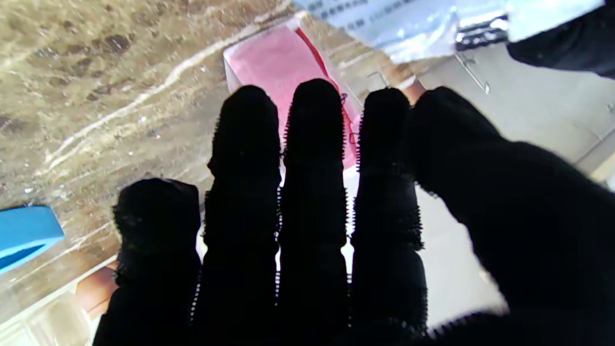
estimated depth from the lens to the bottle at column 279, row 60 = 0.189 metres
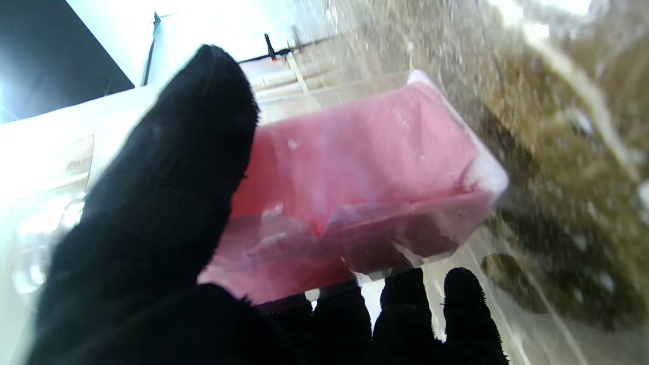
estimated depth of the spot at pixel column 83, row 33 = 2.567 metres
